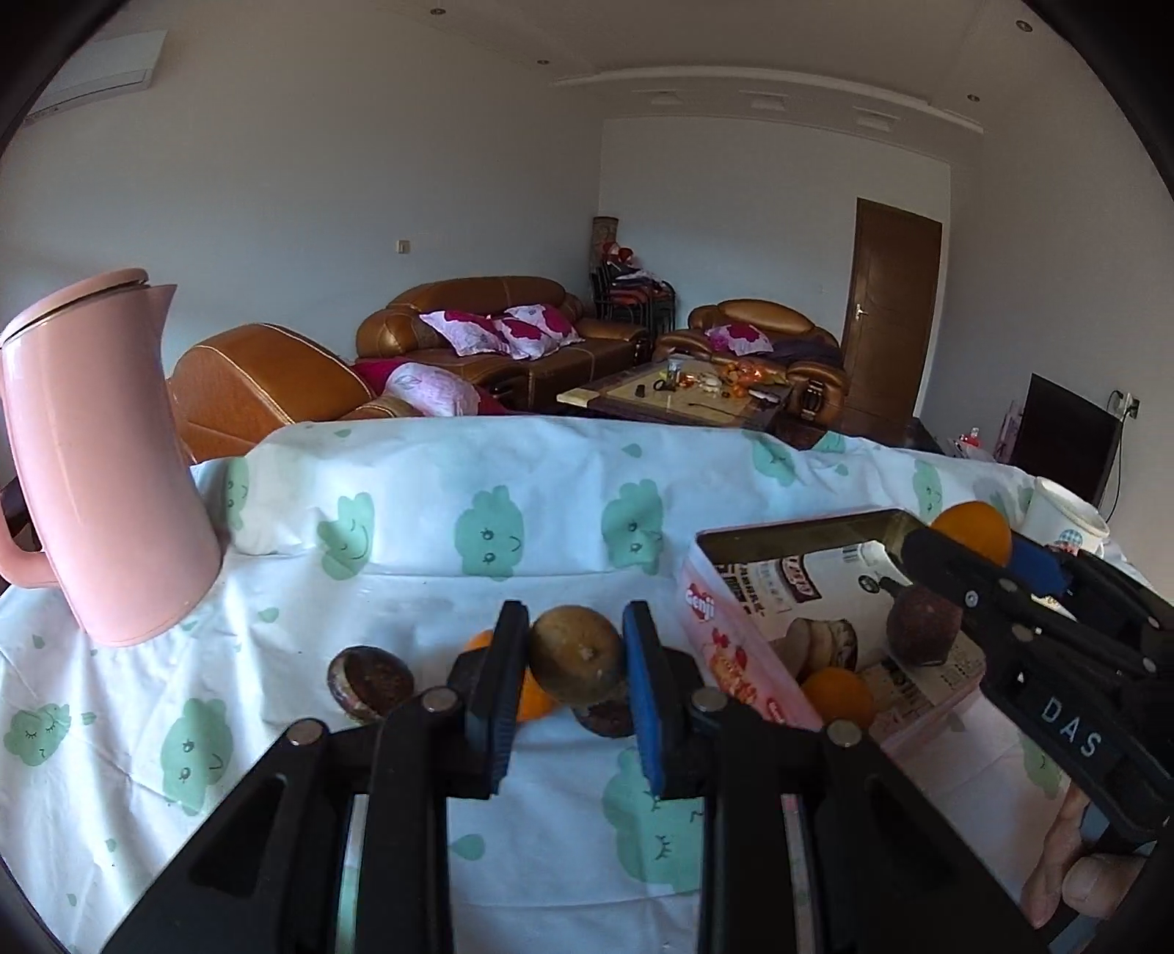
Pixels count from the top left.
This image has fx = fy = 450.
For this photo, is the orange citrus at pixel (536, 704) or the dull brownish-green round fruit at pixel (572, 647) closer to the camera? dull brownish-green round fruit
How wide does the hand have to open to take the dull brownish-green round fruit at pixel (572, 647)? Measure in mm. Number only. 24
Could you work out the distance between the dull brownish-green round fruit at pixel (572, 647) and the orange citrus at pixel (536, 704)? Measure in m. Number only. 0.08
